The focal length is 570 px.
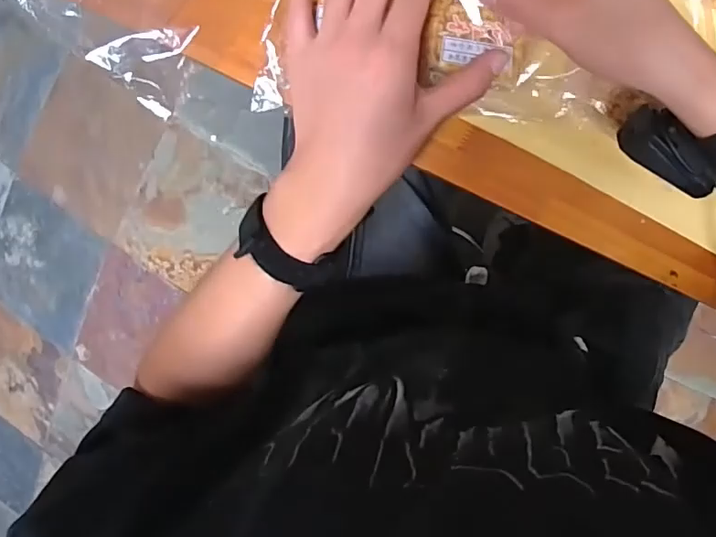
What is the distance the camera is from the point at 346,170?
0.31 meters

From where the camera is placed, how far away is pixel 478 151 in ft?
1.18

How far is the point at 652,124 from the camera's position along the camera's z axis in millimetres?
285

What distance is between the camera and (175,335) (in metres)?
0.38

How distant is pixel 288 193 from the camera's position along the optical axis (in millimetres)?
329

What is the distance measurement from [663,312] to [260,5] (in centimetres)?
49.5

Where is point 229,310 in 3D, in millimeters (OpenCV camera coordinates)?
(-84, 28, 362)

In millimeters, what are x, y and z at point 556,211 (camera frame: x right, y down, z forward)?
(133, -37, 362)

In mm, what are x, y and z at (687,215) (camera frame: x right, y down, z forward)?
(242, -33, 364)

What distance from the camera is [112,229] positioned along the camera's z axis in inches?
43.98

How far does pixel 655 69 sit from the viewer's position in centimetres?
23.0

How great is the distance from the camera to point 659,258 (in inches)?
14.57

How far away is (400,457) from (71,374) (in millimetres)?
1139

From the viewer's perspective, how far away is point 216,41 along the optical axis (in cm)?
34.8
